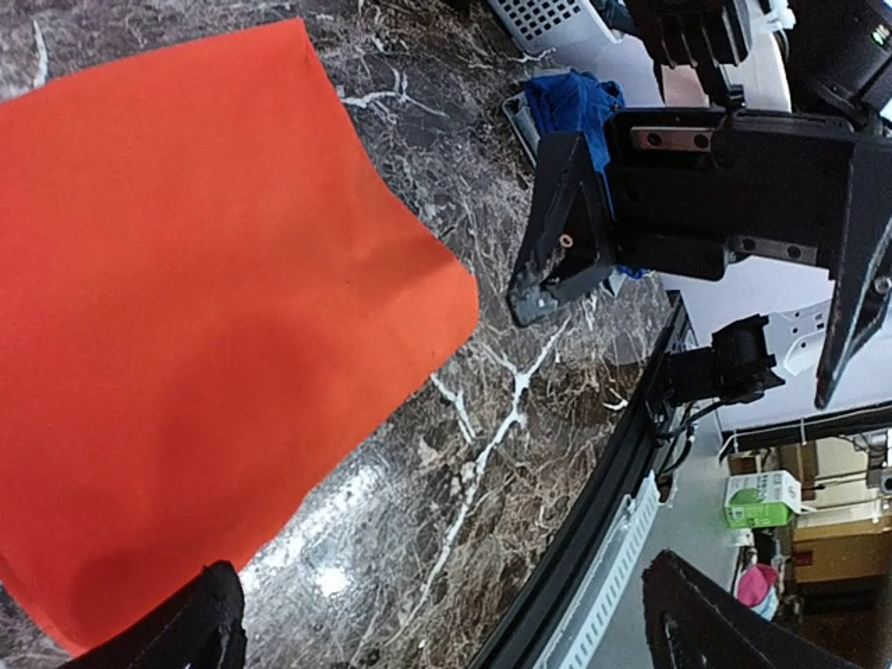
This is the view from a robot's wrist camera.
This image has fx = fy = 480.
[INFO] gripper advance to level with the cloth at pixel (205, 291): 9 cm
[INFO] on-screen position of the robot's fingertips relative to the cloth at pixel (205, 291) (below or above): below
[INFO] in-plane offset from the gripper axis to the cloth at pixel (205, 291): 8 cm left; 4 cm up
